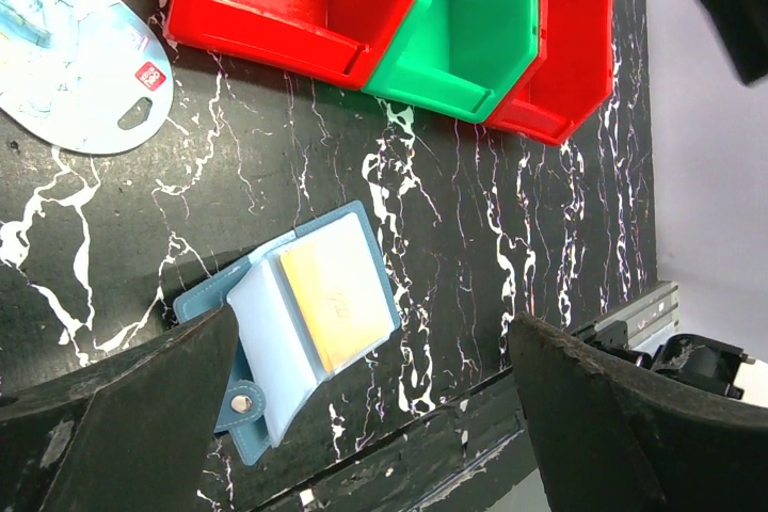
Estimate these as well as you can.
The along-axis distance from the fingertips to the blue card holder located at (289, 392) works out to four centimetres.
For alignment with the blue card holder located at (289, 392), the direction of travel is left.
